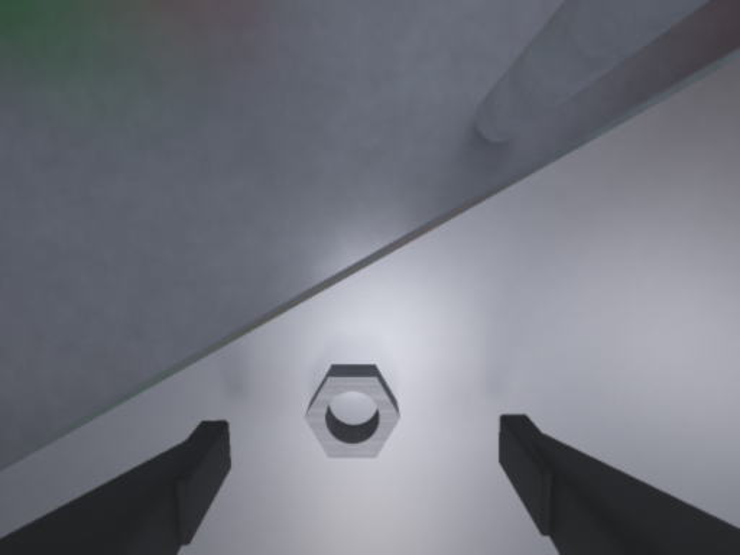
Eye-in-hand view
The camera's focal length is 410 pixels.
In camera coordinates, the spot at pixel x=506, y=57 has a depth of 75.0 centimeters.
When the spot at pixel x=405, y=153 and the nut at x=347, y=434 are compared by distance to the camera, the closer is the nut at x=347, y=434.
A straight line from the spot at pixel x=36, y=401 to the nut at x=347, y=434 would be 94.2 centimeters long.
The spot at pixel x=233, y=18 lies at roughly 74.1 centimeters from the camera.
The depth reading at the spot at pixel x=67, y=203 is 76.7 centimeters.
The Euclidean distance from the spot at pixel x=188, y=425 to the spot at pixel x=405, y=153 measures 69.4 centimeters.
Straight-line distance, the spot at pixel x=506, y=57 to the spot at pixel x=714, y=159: 72.7 centimeters.
